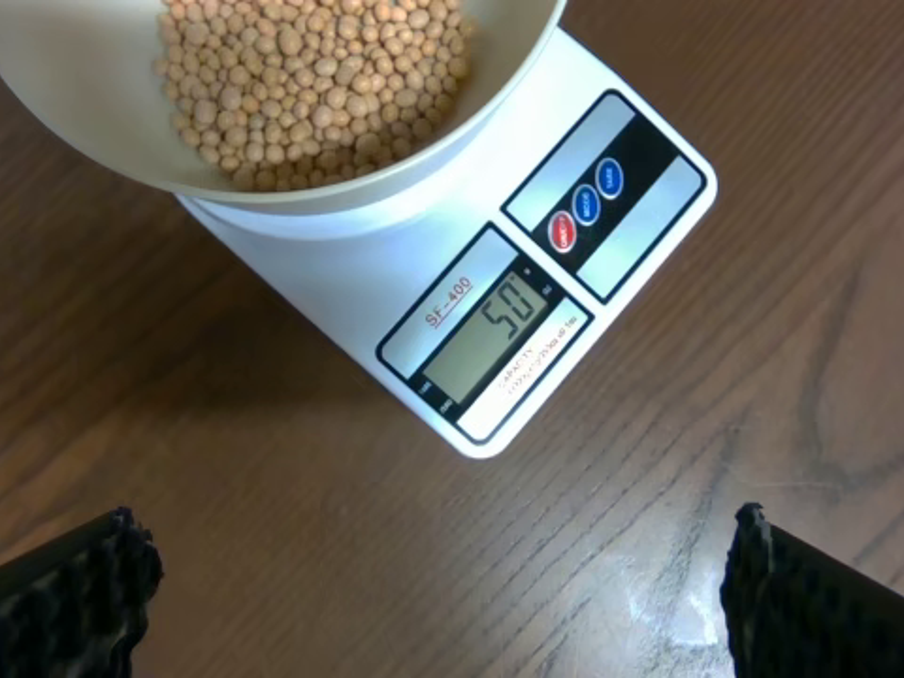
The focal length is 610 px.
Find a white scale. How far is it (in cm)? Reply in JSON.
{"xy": [468, 300], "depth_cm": 23.7}
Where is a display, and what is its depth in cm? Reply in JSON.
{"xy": [509, 311], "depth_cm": 23.8}
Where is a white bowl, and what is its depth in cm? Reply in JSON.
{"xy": [74, 49], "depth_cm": 19.2}
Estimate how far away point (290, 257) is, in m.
0.236
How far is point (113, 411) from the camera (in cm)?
25.0
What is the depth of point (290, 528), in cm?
24.5
